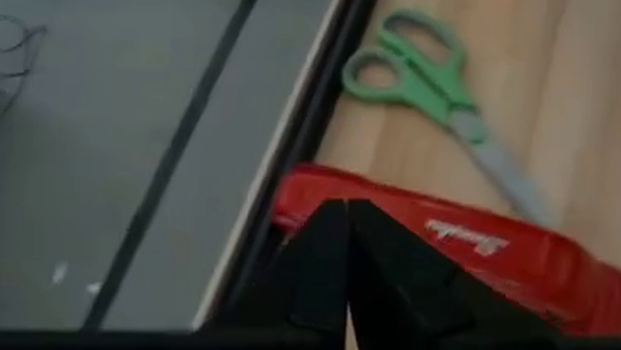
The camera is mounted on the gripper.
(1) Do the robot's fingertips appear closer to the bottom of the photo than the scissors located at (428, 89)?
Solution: Yes.
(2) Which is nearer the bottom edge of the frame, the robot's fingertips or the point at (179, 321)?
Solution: The point at (179, 321) is closer to the bottom edge than the robot's fingertips.
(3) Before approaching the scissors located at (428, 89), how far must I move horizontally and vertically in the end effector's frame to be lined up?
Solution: Go 6.5 cm right and 3.5 cm down.
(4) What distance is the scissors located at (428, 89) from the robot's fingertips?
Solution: It measures 24.7 cm.
